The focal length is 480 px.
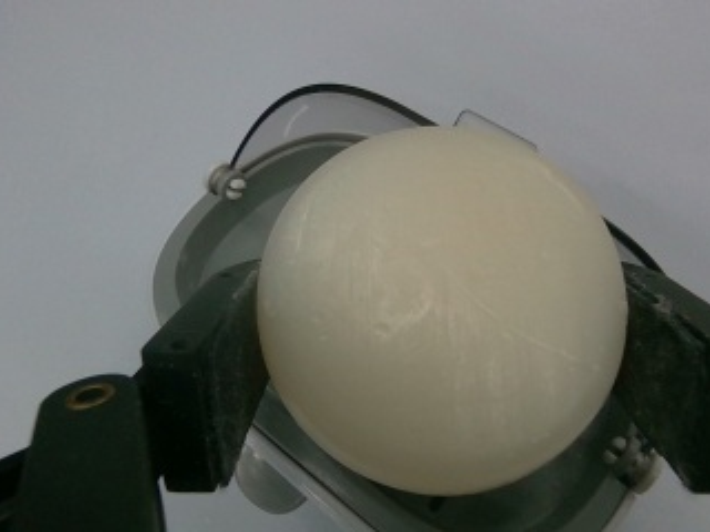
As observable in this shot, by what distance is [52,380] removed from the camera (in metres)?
0.187

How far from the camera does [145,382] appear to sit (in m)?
0.068

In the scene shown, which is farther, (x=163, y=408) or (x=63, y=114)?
(x=63, y=114)

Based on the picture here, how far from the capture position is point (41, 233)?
0.211 metres

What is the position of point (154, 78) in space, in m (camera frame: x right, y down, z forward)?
(-0.090, -0.085, 0.225)

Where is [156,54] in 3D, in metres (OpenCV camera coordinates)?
(-0.091, -0.098, 0.230)

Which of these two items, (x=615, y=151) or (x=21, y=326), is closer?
(x=615, y=151)

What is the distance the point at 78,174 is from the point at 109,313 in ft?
0.225

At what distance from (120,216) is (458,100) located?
144 mm

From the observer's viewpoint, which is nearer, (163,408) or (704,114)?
(163,408)

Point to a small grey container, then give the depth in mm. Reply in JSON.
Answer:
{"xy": [191, 251], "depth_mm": 124}

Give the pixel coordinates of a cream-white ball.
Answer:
(440, 304)

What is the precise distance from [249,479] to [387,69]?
0.529 ft

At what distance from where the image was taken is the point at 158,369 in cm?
6.7

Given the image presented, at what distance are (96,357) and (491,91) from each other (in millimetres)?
181

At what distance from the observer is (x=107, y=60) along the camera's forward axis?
0.236 metres

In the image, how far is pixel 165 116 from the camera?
0.217 m

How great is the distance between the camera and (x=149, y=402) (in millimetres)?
69

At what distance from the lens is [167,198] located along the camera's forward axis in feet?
0.664
